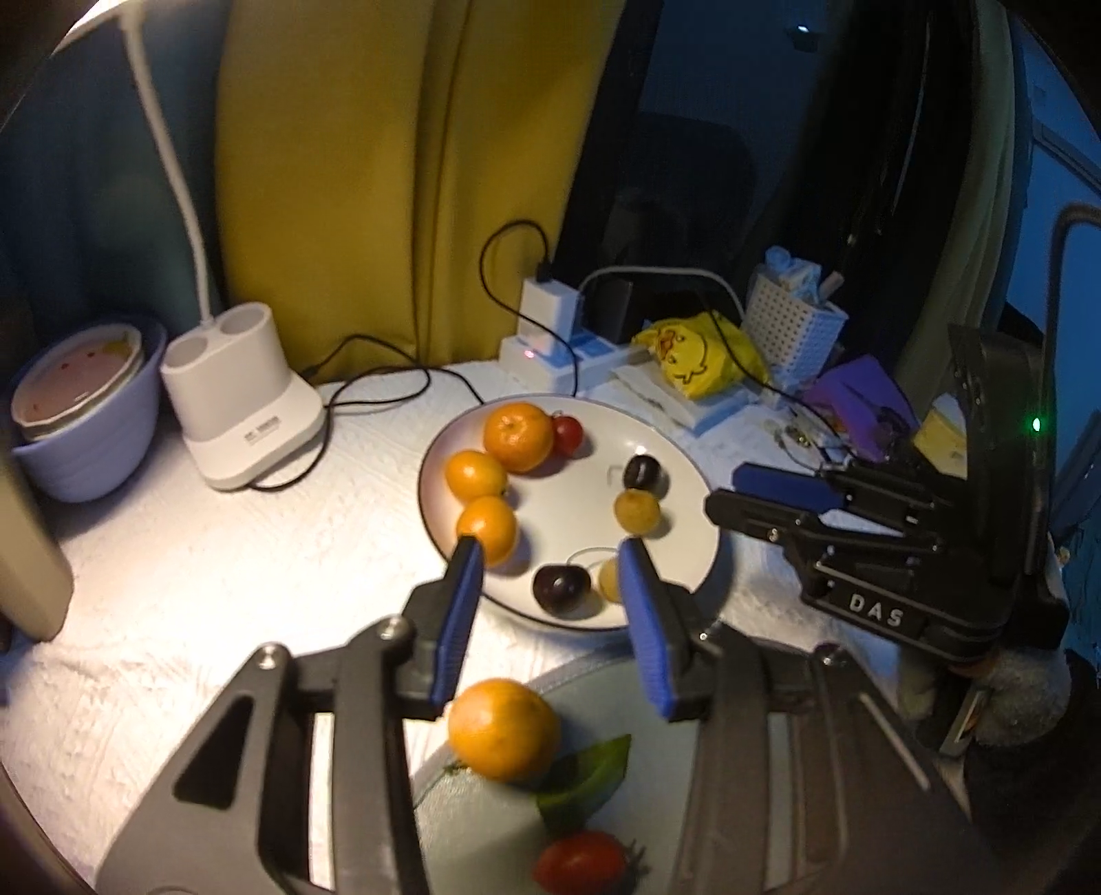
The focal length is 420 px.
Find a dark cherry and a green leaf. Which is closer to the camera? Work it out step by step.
Dark cherry: pixel (561, 587), depth ≈ 18.8 cm
Green leaf: pixel (585, 775), depth ≈ 13.9 cm
Depths: 13.9 < 18.8
Closer: green leaf
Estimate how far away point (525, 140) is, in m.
0.243
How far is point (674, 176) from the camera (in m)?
0.435
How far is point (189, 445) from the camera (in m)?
0.215
